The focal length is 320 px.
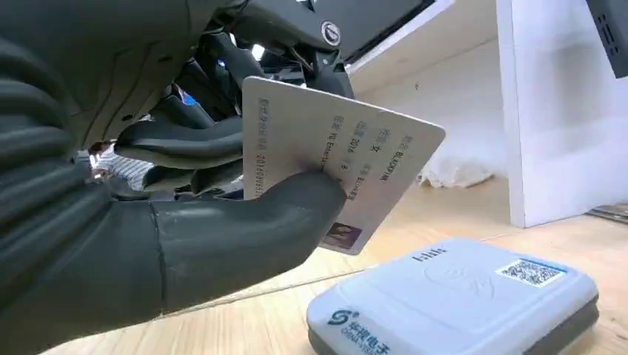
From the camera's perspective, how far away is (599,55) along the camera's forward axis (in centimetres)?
26.1

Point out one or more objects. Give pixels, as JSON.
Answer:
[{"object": "sensor", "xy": [458, 299]}, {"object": "card", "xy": [337, 174]}]
